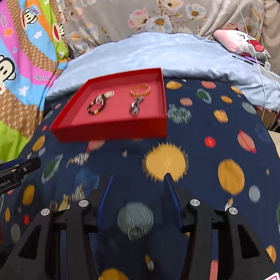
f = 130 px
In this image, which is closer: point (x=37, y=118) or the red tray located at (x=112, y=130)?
The red tray located at (x=112, y=130)

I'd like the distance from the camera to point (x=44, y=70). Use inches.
Roughly 20.7 inches

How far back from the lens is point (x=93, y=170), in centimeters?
Roughly 21.3 centimeters

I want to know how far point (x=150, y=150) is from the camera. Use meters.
Roughly 0.221 meters

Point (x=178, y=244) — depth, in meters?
Roughly 0.121 meters

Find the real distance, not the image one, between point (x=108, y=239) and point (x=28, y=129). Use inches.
Roughly 19.3 inches

